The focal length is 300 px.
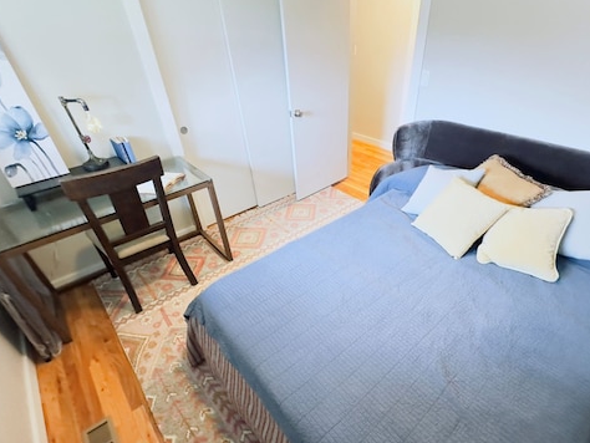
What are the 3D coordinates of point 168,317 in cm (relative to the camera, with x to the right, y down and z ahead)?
(-79, 63, 197)

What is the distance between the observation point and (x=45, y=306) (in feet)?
5.70

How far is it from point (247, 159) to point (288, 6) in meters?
1.18

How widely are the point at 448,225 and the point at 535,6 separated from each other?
1.25m

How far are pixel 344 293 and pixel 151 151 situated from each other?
1.82 meters

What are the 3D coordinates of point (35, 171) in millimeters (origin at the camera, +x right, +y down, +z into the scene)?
(-1512, -281, 1965)

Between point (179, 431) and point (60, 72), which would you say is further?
point (60, 72)

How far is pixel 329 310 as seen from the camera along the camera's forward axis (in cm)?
126

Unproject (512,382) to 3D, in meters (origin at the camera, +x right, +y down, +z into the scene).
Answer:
(0.75, 0.56, 0.94)

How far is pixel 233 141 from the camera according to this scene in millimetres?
2671

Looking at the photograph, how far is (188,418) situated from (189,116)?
2.00 m

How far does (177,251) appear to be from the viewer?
2.09 metres

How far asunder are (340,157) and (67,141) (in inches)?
89.0

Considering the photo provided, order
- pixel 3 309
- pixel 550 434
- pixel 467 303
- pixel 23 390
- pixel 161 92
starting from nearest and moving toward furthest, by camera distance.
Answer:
1. pixel 550 434
2. pixel 467 303
3. pixel 23 390
4. pixel 3 309
5. pixel 161 92

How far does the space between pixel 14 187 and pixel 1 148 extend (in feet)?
0.72

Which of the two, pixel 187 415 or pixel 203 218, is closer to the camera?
pixel 187 415

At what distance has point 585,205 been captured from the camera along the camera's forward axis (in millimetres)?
1376

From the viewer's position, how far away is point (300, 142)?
9.46 ft

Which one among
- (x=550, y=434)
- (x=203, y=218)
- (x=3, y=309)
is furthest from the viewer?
(x=203, y=218)

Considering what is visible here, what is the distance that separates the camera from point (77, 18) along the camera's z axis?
190 cm

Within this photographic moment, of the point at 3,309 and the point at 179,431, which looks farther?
the point at 3,309

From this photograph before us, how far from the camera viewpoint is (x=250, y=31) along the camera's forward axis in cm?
241

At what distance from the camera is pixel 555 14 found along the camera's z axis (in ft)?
5.06
